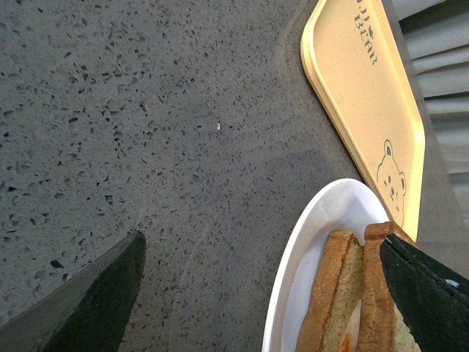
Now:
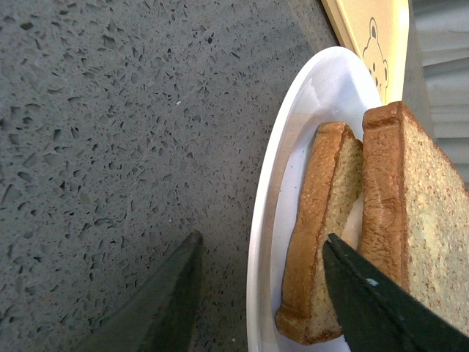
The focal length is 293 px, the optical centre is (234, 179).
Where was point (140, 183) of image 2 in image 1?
[198, 265]
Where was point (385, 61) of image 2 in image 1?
[401, 173]
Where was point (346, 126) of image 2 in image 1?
[352, 235]
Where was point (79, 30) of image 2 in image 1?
[181, 172]
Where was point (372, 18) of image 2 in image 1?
[387, 140]
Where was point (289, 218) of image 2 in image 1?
[301, 305]
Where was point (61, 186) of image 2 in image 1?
[157, 262]
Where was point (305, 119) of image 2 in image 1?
[318, 228]
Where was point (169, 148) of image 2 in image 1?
[220, 242]
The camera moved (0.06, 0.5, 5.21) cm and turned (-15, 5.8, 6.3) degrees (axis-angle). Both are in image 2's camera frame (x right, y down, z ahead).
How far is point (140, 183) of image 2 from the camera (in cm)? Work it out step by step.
Match in image 1: (198, 265)
Lens distortion: small
Without the rotation = (198, 265) rotated by (15, -5.8, -6.3) degrees = (175, 192)
Parallax in x = 175 - 140 = 35 px
Pixels from centre = 175 - 234 = -59 px
Depth = (focal length * move right - pixels from centre * move ahead) / parallax = (293 * 0.06 - (-59) * 5.21) / 35 = (17.58 - (-307.39)) / 35 = 324.97 / 35 = 9.3 cm
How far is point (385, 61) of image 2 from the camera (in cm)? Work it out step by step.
Match in image 1: (401, 173)
Lens distortion: small
Without the rotation = (401, 173) rotated by (15, -5.8, -6.3) degrees = (365, 79)
Parallax in x = 365 - 385 = -20 px
Pixels from centre = 365 - 234 = 131 px
Depth = (focal length * move right - pixels from centre * move ahead) / parallax = (293 * 0.06 - 131 * 5.21) / (-20) = (17.58 - 682.51) / (-20) = -664.93 / (-20) = 33.2 cm
